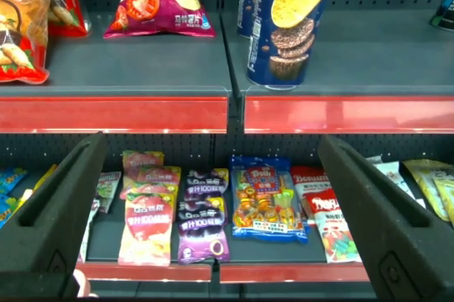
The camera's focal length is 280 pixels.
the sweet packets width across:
107 mm
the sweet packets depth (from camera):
627 mm
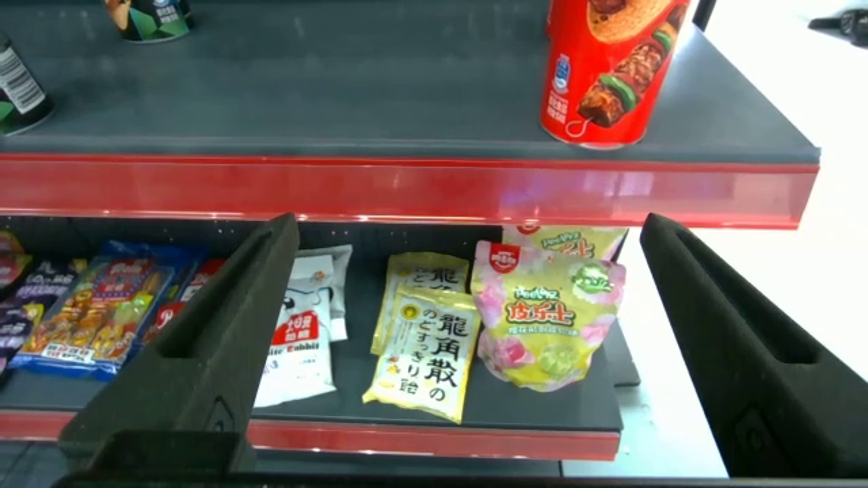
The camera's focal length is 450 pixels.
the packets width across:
163 mm
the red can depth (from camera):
230 mm
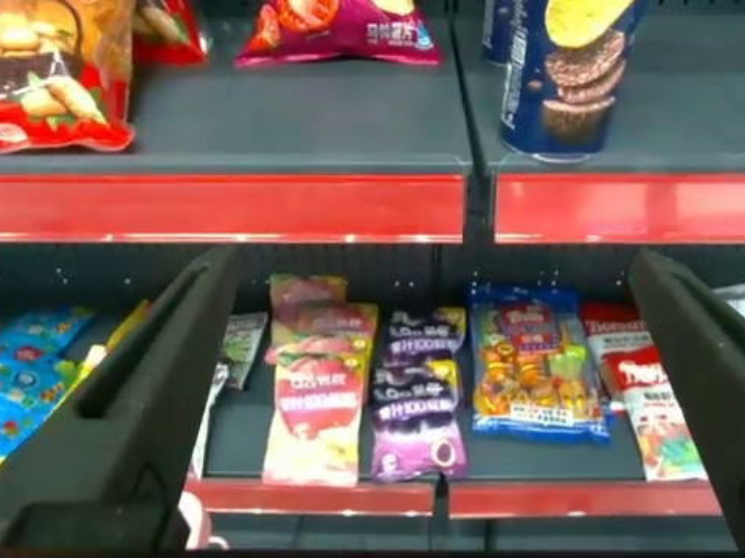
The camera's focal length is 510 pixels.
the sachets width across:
108 mm
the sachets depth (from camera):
641 mm
